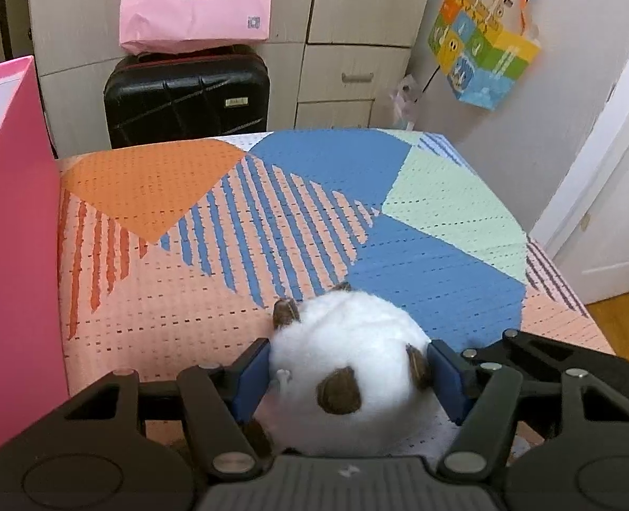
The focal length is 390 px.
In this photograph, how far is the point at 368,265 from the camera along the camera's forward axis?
10.07 inches

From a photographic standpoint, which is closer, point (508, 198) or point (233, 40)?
point (233, 40)

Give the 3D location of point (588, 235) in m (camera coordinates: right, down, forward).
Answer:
(0.652, -0.049, 0.778)

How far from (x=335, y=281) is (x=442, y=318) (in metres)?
0.071

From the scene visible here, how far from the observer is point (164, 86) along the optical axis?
0.685 metres

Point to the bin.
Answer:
(4,248)

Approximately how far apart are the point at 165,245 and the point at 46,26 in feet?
2.725

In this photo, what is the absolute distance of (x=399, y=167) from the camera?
34.0 cm

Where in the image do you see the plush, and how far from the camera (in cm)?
[342, 353], 13.9 cm

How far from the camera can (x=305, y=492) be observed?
0.051 meters

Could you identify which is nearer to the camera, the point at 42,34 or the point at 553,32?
the point at 553,32

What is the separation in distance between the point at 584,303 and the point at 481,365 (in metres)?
1.321

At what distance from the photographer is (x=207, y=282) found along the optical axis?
0.753 feet

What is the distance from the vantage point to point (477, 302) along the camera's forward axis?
0.247 meters

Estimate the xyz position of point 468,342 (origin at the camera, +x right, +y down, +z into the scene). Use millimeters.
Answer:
(93, 53, 224)

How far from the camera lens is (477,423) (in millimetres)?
70

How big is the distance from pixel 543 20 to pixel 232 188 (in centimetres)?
73.8

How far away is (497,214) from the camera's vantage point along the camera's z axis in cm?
31.7
